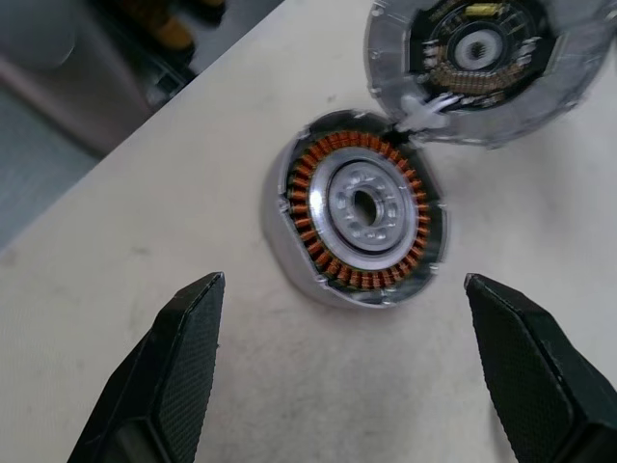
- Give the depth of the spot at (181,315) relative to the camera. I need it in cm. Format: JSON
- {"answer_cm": 7.8}
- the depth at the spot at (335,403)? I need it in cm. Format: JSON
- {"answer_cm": 16.9}
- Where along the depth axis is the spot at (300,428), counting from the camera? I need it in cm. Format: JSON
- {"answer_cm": 16.0}
